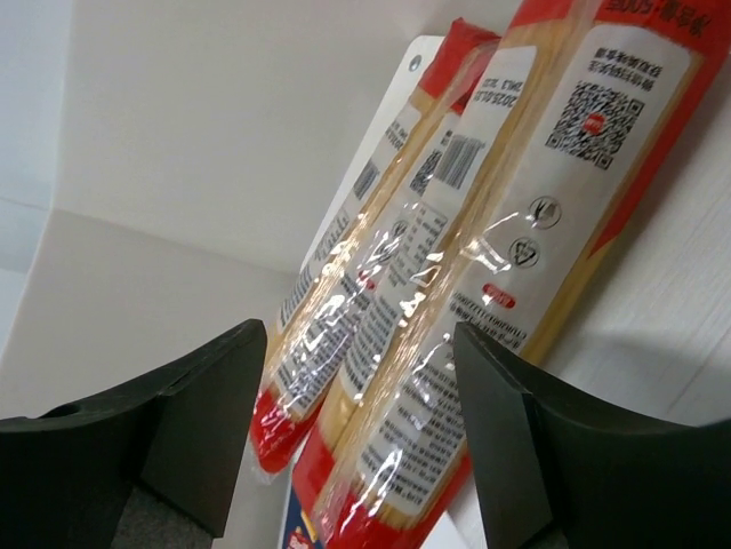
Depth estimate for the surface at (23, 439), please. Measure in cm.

Around 4.9cm.

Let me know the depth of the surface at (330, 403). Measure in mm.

Around 223mm.

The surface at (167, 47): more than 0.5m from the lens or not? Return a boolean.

False

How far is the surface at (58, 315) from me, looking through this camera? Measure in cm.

Around 79.0cm.

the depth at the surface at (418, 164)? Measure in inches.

Around 9.0in.

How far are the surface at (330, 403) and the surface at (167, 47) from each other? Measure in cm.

Around 32.7cm.

